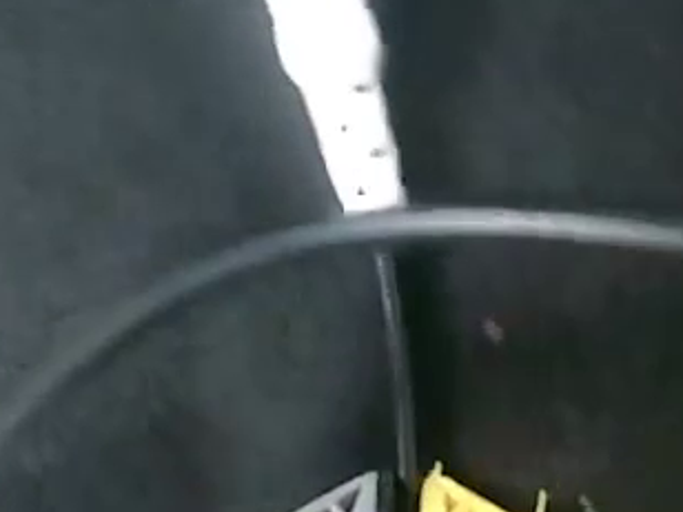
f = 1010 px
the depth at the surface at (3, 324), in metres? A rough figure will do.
0.14
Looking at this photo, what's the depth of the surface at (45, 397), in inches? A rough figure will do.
5
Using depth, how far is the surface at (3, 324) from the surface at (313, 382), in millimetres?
43
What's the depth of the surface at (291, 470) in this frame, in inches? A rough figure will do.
5
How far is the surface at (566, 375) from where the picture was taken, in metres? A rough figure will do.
0.12
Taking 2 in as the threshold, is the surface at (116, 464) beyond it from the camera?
Yes.
